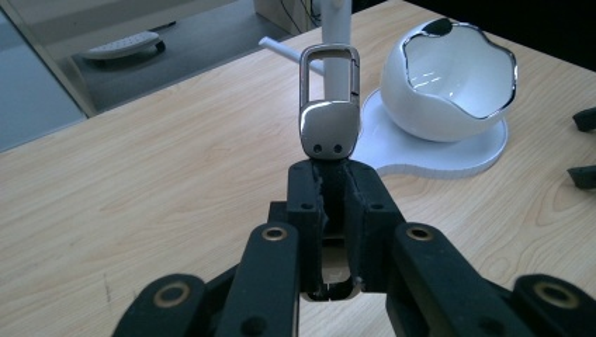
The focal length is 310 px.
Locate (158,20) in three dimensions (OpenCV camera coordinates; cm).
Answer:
(-57.6, -61.0, 124.4)

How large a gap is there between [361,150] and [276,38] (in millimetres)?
1579

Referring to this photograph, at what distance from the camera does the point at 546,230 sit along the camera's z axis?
281 mm

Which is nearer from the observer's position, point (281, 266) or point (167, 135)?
point (281, 266)

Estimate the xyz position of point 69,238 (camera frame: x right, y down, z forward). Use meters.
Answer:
(-0.233, 0.071, 0.309)

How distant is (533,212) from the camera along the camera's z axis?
0.964 feet

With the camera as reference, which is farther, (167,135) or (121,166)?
(167,135)

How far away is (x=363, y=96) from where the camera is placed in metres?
0.431

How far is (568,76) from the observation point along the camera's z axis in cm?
42.8

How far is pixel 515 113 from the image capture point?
1.266 feet

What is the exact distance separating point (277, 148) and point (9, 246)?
0.294 metres

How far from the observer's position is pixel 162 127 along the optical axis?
413mm

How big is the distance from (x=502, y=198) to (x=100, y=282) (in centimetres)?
39.5

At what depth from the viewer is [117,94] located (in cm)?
146.9

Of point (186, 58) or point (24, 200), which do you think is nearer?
point (24, 200)

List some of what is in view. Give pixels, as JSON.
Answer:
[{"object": "silver metal keyring clasp", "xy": [331, 106]}]

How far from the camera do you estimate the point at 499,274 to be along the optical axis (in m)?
0.258

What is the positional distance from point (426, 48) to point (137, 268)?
1.236 feet
